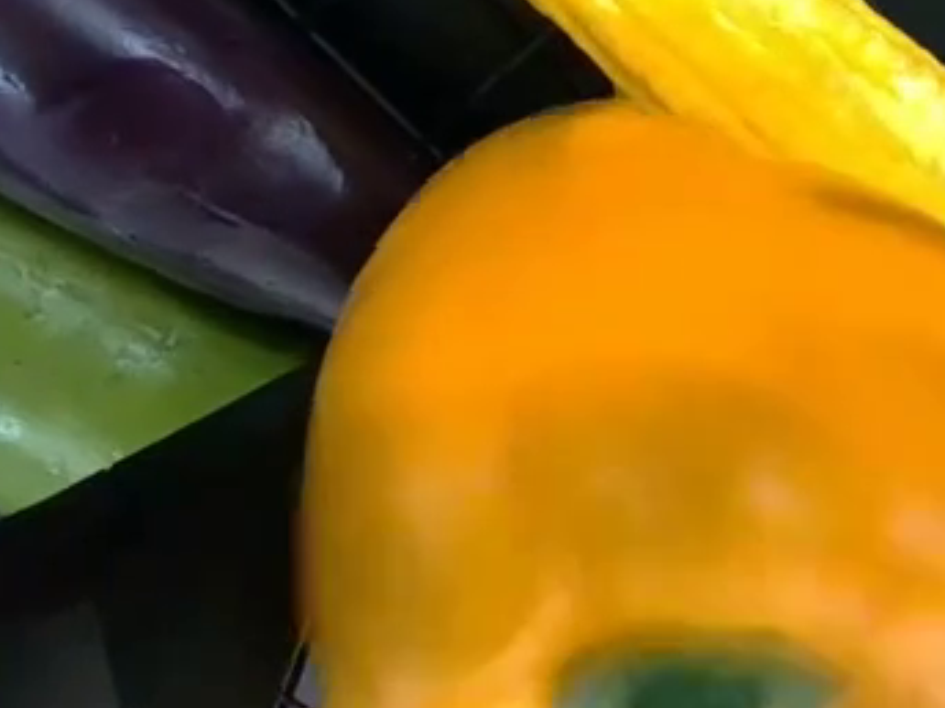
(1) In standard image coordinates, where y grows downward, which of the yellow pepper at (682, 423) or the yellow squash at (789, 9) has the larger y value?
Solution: the yellow pepper
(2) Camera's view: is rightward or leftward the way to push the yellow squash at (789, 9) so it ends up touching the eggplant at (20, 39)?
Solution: leftward
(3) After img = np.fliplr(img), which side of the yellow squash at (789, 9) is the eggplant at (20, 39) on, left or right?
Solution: right
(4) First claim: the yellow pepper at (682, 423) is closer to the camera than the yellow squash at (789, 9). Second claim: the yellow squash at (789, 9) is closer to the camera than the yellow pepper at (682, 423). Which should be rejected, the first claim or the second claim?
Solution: the second claim
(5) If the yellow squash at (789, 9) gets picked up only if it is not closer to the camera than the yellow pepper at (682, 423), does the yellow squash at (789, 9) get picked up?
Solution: yes
